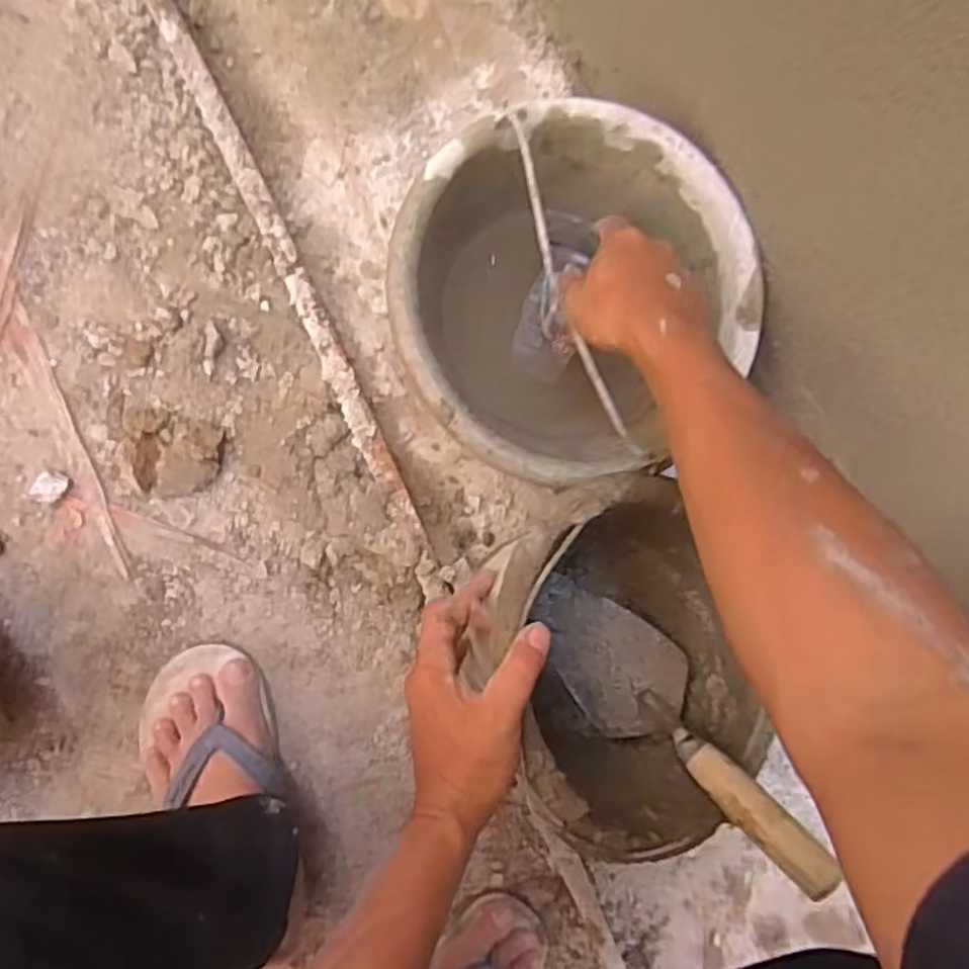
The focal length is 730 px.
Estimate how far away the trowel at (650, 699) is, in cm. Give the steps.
Opposite edges: (549, 651), (839, 865)
Real size ≈ 28.0 cm
Size in pixels = √((839 − 549)² + (865 − 651)²) = 360 px
Depth = focal length × real size / size in pixels = 730 × 28.0 / 360 = 56.8 cm
